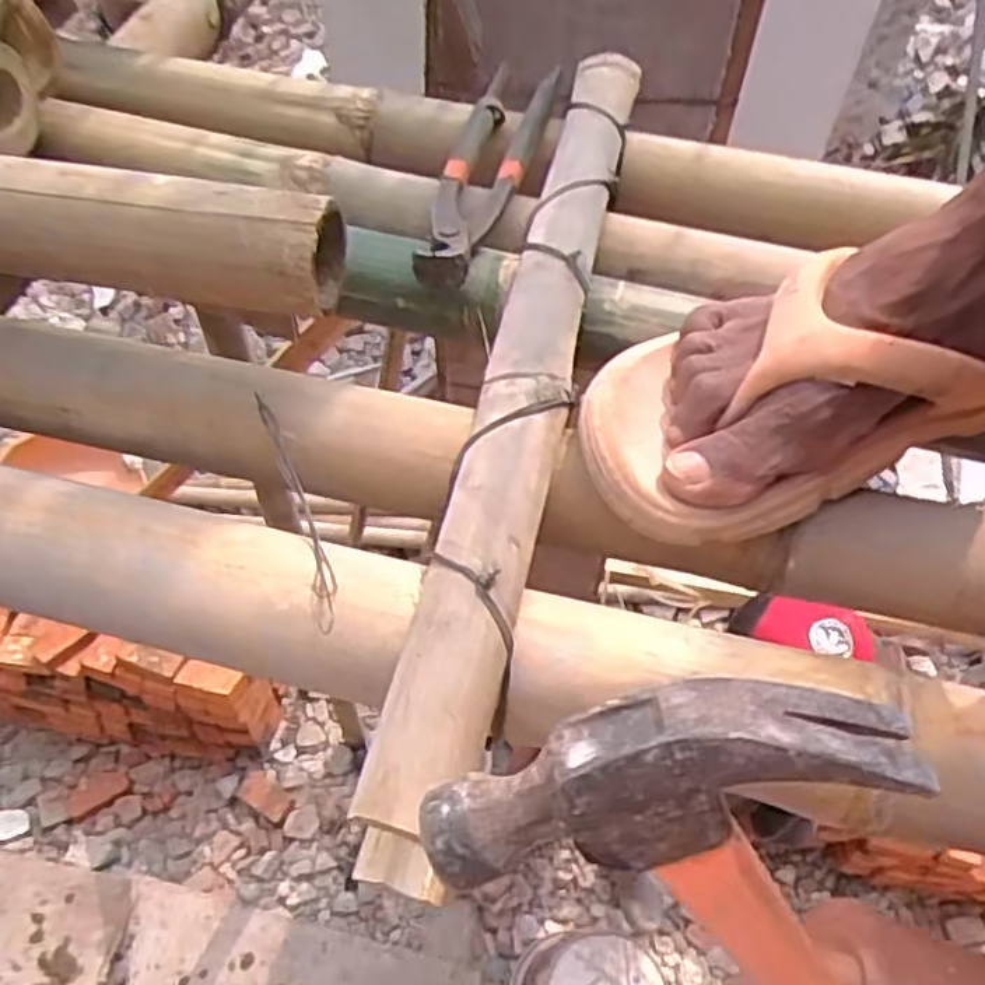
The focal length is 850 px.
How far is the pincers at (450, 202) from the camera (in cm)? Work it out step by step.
Edges: (557, 68), (446, 287)
Actual size ~ 14.4 cm
Size in the image = sqrt((557 - 446)**2 + (287 - 68)**2) = 246 px
Distance from the camera = focal length * actual size / size in the image = 850 * 14.4 / 246 = 49.8 cm
